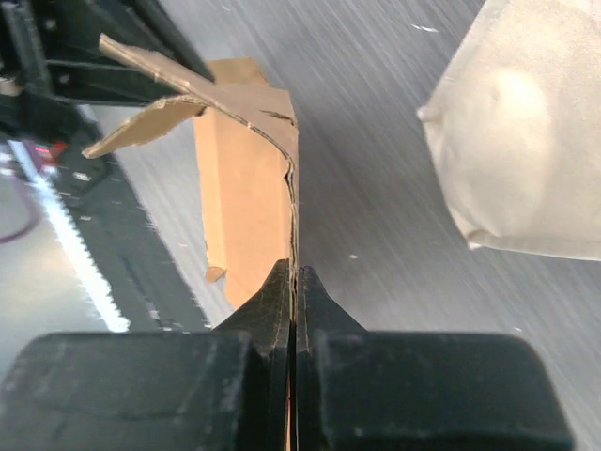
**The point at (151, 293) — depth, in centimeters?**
45.6 cm

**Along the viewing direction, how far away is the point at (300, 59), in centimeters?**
39.6 cm

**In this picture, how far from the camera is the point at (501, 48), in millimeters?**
207 mm

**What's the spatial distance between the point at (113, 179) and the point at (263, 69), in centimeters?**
23.5 cm

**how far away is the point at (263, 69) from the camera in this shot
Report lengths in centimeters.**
40.8 cm

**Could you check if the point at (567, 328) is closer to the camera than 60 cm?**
yes

